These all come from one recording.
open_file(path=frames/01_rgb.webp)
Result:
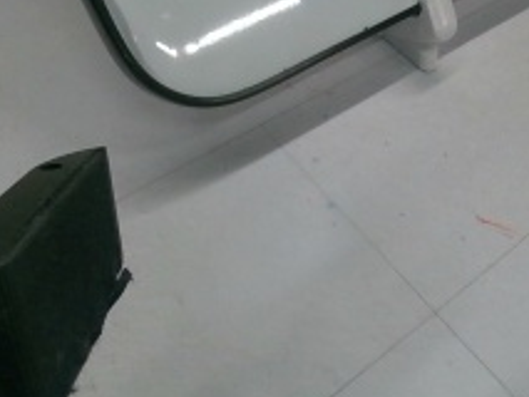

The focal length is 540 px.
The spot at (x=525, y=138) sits 20.4 cm from the camera.
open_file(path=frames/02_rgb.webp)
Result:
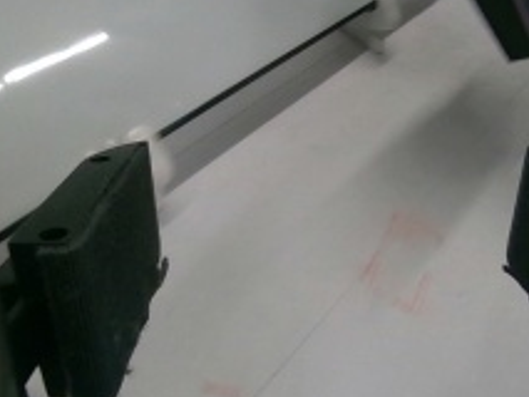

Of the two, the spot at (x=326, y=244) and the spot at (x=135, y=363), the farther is the spot at (x=326, y=244).
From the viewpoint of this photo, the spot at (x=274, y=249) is 21.5 cm away.
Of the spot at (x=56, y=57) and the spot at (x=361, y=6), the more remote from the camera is the spot at (x=361, y=6).
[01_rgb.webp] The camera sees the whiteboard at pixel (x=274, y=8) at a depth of 17.5 cm.
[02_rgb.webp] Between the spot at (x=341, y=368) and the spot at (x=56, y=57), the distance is 14.0 cm.
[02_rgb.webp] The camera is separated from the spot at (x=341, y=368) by 18.9 cm.
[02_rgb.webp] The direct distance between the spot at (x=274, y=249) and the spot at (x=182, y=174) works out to 5.0 cm.
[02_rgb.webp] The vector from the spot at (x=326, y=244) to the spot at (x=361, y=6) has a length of 13.6 cm.
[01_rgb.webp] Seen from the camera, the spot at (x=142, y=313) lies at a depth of 15.9 cm.
